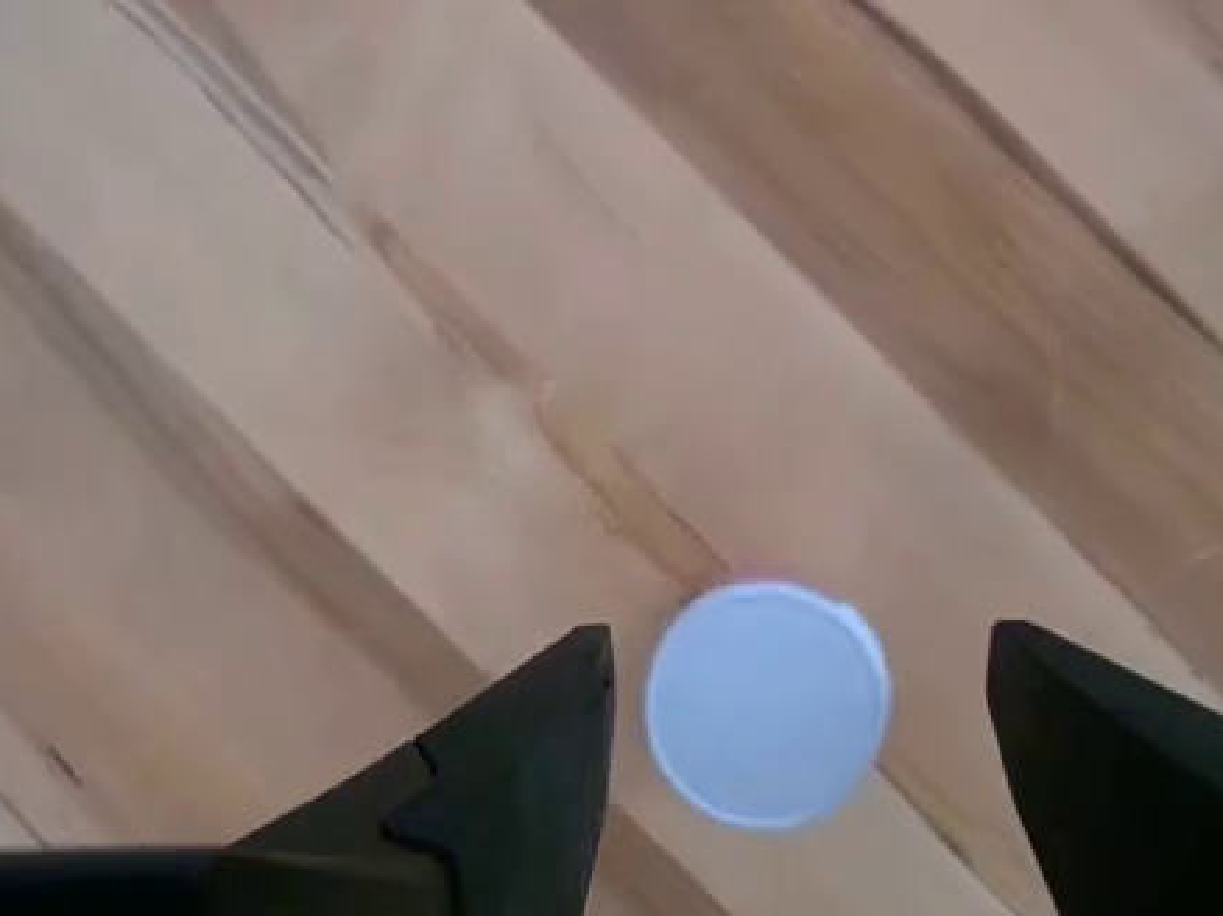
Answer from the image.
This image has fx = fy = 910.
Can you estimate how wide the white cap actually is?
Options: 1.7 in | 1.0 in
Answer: 1.0 in
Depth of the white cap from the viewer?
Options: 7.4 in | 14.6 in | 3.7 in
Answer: 3.7 in
